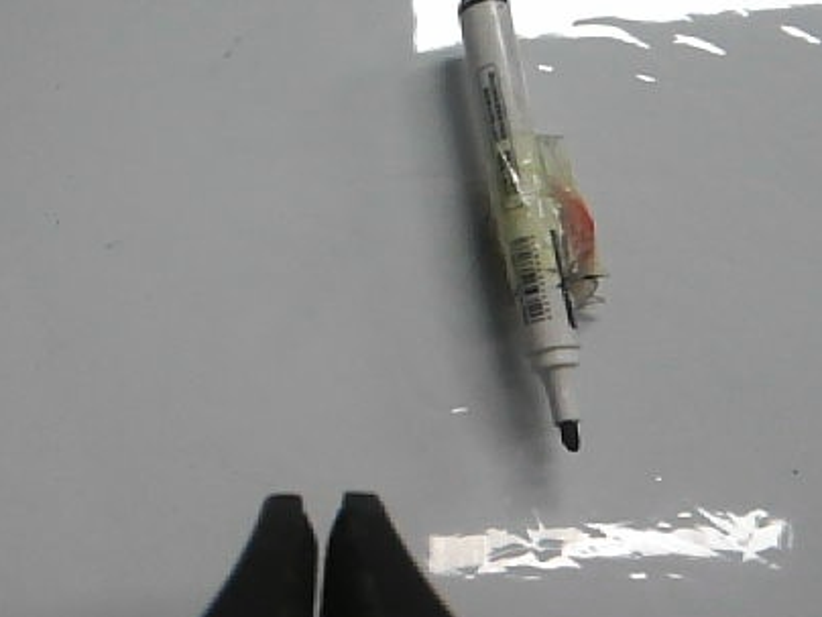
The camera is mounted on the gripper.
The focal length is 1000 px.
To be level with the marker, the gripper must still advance 6.7 in.
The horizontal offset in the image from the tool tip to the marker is 2.3 in to the right.
